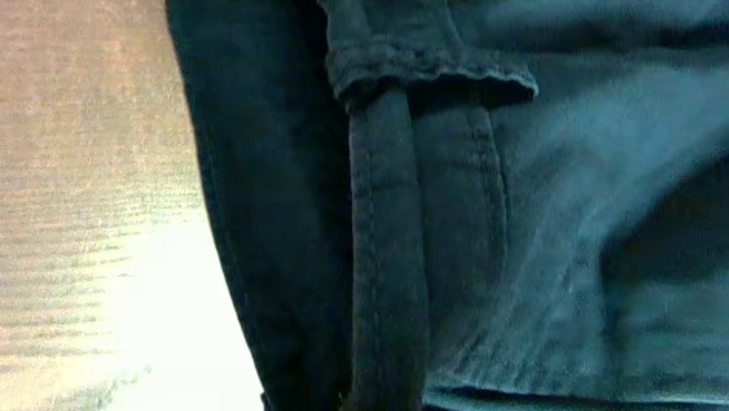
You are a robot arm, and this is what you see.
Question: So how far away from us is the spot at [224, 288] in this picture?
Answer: Estimated at 24.9 cm.

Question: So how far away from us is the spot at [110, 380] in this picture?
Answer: Estimated at 24.4 cm.

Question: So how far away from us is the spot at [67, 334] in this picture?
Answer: Estimated at 23.5 cm.

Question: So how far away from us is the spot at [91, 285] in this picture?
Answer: Estimated at 23.4 cm.

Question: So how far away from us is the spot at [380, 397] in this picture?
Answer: Estimated at 8.2 cm.

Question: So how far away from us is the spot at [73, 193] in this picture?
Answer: Estimated at 22.6 cm.

